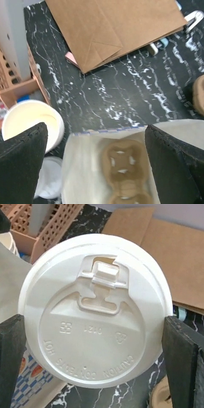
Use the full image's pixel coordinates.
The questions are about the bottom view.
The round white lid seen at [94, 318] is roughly 3.1 in across.
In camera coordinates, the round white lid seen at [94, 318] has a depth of 5.6 in.
